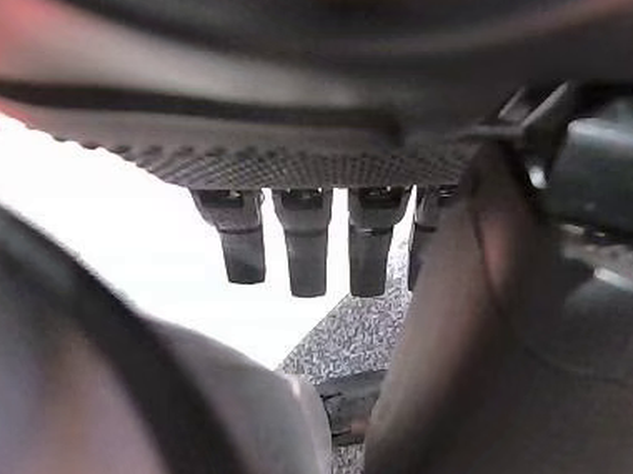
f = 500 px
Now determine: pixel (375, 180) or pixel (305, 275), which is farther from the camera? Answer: pixel (305, 275)
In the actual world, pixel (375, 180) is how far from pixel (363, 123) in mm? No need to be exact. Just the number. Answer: 21
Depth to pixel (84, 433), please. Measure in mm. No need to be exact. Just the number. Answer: 59
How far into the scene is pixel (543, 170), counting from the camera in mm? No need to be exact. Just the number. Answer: 58
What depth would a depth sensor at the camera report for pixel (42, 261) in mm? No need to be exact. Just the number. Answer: 67
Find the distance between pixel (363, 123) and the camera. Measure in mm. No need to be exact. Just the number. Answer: 64
